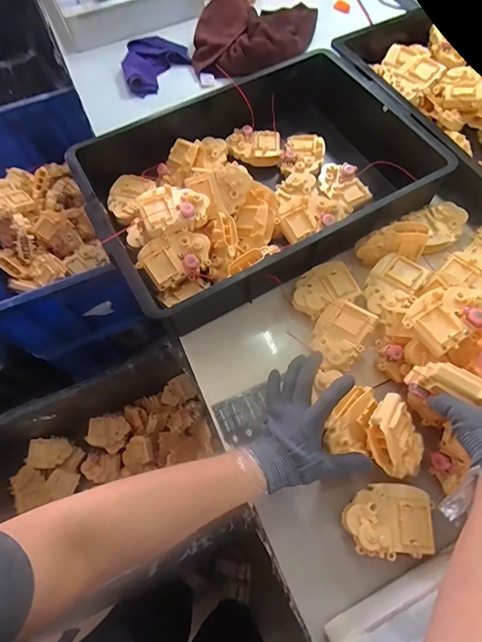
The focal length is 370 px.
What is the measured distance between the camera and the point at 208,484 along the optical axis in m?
0.355

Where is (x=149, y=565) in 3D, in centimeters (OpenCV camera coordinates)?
(-16.7, 44.7, 68.6)

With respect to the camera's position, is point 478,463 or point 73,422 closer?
point 478,463

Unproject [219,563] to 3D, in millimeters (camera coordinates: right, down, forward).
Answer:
(-60, 661, 1024)

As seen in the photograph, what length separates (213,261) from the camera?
21.24 inches

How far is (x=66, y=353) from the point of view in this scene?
36.22 inches

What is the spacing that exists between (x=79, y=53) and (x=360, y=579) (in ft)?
3.744

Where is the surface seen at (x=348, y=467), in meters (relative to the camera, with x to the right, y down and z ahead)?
(0.117, 0.159, 0.407)

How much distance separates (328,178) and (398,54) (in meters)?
0.317

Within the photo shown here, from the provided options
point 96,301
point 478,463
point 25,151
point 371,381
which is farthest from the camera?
point 25,151

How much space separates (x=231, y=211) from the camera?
22.26 inches

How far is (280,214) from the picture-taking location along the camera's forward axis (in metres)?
0.549

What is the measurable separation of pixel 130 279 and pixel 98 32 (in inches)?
29.69

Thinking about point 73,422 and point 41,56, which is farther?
point 41,56

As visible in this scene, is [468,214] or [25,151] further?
[25,151]

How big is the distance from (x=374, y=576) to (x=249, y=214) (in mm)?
489

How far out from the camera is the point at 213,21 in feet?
2.610

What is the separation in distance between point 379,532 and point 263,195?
1.559 feet

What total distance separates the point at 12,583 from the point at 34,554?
0.033 metres

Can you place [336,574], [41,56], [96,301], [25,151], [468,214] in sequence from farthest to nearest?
[41,56], [25,151], [96,301], [468,214], [336,574]

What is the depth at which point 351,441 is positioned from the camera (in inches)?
17.25

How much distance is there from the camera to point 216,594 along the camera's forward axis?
999mm

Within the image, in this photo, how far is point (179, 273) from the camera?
0.521 m
